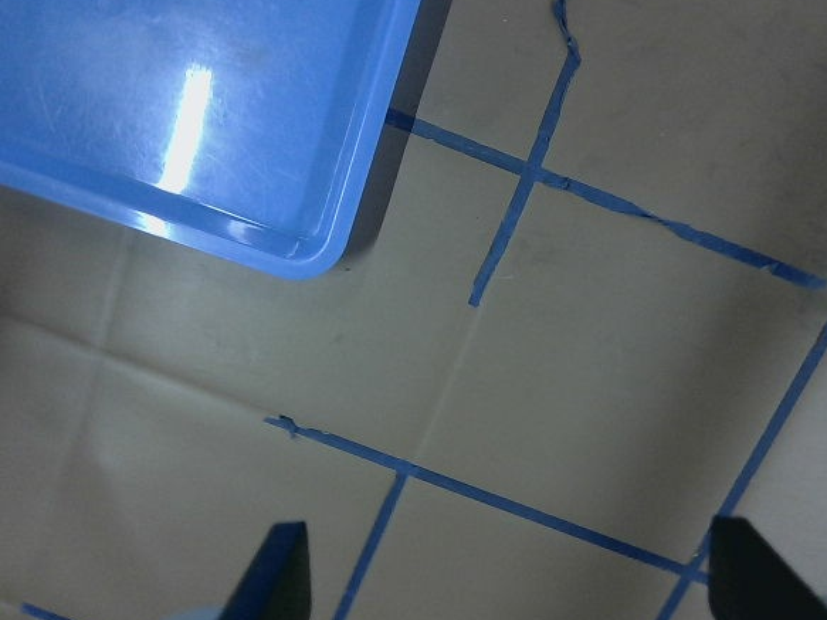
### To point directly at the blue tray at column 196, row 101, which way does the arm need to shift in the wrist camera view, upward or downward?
Up.

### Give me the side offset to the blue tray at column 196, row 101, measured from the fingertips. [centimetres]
18.7cm left.

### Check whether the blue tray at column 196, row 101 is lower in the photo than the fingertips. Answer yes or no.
No.

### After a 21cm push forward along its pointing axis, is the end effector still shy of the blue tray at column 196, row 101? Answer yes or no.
Yes.

